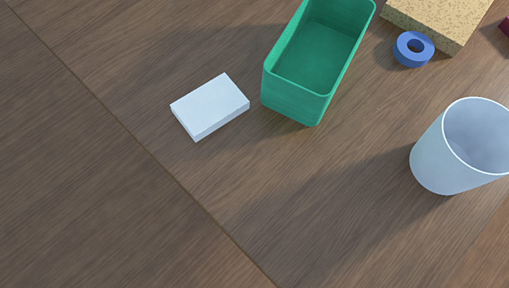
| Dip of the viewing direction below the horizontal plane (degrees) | 66 deg |
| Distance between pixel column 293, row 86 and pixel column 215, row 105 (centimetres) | 13 cm |
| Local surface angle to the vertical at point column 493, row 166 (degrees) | 4 deg |
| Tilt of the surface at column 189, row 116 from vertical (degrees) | 90 deg |
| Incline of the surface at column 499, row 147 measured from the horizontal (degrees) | 87 deg |
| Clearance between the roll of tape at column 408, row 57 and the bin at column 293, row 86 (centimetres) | 6 cm |
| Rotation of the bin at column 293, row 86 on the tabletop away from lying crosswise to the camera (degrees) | 62 deg |
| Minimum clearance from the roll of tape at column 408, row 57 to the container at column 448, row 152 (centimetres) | 14 cm |
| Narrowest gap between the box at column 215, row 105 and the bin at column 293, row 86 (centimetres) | 2 cm |
